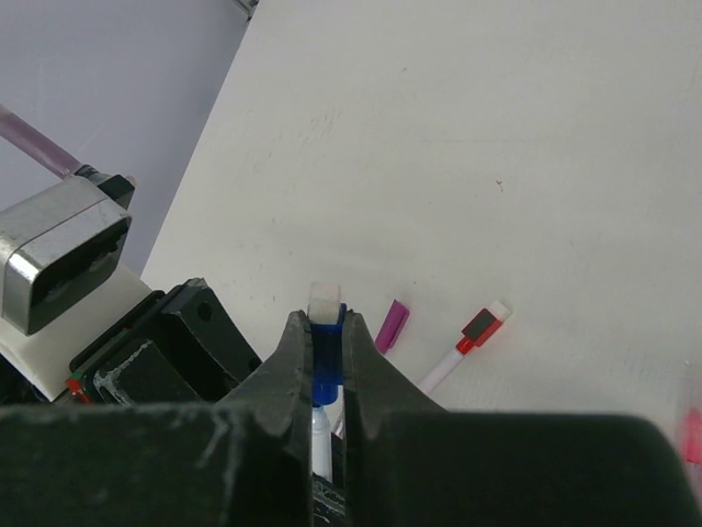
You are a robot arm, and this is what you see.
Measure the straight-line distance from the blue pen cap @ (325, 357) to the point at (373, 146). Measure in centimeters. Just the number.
36.0

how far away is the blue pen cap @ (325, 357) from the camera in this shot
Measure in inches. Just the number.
4.7

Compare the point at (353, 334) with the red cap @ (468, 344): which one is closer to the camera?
point at (353, 334)

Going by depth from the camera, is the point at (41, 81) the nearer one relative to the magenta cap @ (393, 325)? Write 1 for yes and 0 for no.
0

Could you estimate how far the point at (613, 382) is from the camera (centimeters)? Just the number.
26.5

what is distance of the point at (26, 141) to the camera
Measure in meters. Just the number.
0.171

